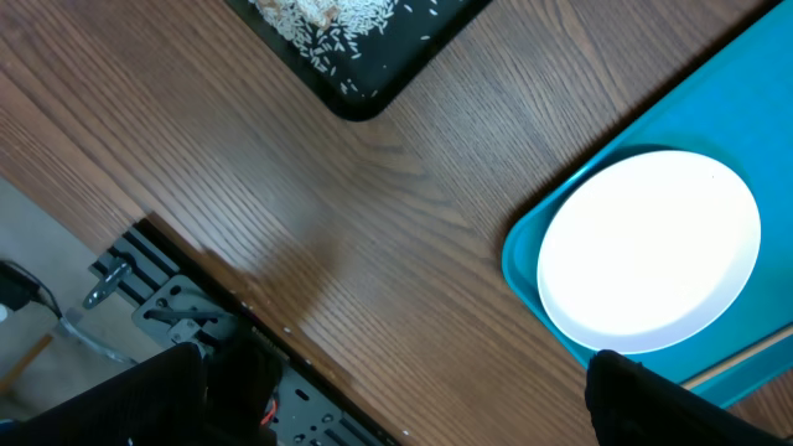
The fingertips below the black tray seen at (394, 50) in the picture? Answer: yes
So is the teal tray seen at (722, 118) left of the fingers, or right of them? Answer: right
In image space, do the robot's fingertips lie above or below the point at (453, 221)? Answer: below
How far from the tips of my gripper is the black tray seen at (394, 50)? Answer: roughly 25.9 cm
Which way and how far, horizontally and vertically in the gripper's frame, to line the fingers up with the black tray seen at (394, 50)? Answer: 0.3 cm left; 5.7 cm up
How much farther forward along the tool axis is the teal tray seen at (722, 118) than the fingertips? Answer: roughly 25.6 cm
